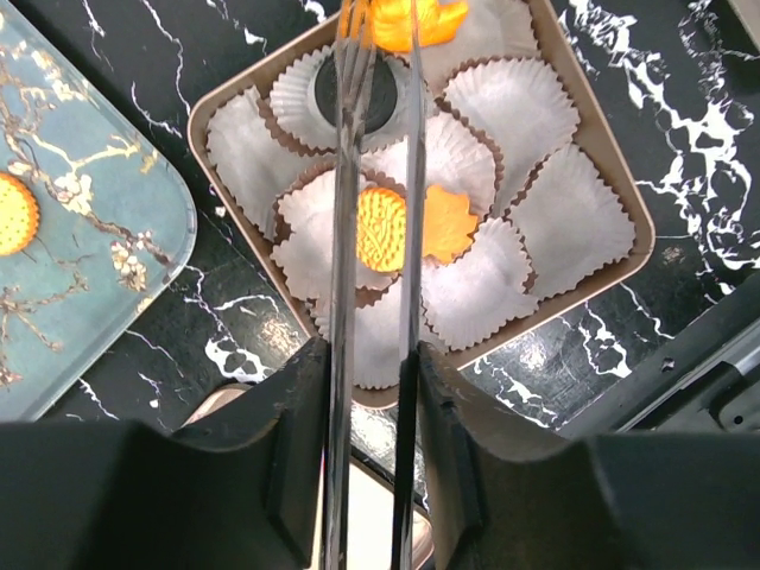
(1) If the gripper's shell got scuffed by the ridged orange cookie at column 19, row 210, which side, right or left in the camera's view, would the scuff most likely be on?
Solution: Left.
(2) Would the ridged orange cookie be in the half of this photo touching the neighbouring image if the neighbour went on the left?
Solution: Yes.
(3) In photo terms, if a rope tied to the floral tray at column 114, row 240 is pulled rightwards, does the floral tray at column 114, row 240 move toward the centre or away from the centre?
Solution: Toward the centre.
